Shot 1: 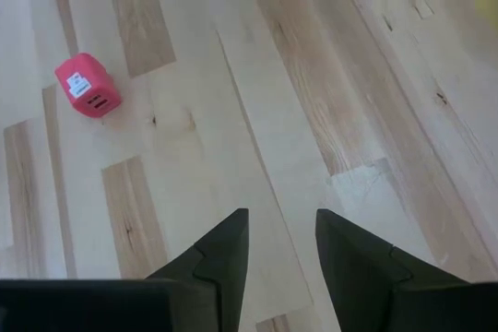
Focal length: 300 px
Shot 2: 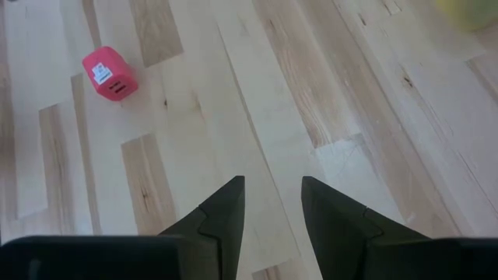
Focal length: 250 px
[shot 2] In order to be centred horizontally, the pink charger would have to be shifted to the right.
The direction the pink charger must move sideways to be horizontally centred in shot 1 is right.
